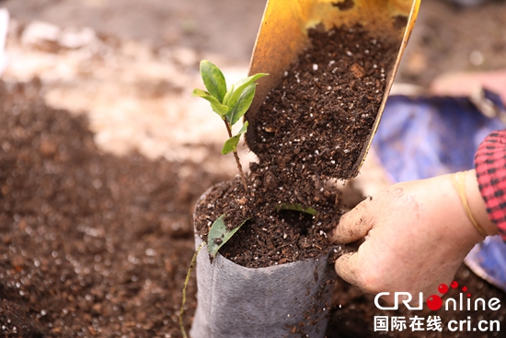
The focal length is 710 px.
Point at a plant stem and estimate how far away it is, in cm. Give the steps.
Location: (236, 157)
Edge pixels: (225, 120), (247, 191)
Apparent size = sqrt((247 - 225)^2 + (191 - 120)^2) = 74 px
True size ≈ 4.8 cm
Depth = focal length * true size / apparent size = 710 * 4.8 / 74 = 46.1 cm
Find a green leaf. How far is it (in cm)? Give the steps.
Location: (242, 97)
Edge pixels: (228, 121), (258, 73)
Apparent size = sqrt((258 - 228)^2 + (121 - 73)^2) = 57 px
True size ≈ 3.5 cm
Depth = focal length * true size / apparent size = 710 * 3.5 / 57 = 43.6 cm
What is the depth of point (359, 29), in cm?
50.5
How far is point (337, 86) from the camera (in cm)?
47.5
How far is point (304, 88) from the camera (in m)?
0.482
